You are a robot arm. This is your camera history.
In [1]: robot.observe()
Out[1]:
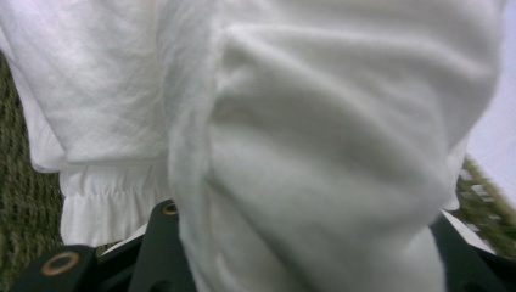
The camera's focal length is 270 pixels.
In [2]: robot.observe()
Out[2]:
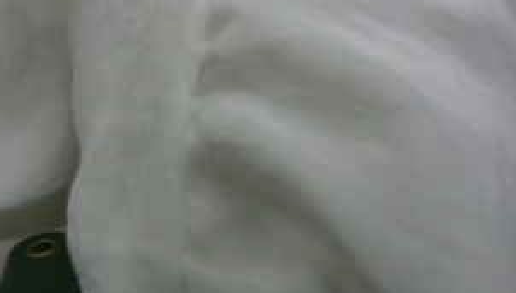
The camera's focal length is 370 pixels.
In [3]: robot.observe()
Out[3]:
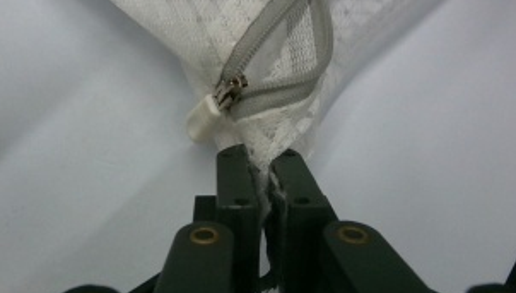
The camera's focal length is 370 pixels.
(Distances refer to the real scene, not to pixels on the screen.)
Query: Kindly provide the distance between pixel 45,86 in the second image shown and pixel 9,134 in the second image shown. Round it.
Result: 2 cm
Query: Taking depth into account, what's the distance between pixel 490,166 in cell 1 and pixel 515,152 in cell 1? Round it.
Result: 3 cm
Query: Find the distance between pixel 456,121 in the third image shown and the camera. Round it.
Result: 15 cm
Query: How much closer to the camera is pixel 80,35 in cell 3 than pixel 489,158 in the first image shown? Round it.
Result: 13 cm
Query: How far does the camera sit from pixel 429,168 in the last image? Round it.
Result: 14 cm
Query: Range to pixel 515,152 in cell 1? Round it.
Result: 27 cm
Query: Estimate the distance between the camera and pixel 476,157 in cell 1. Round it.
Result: 26 cm
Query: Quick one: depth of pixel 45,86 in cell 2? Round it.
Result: 12 cm
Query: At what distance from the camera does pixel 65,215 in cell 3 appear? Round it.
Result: 12 cm
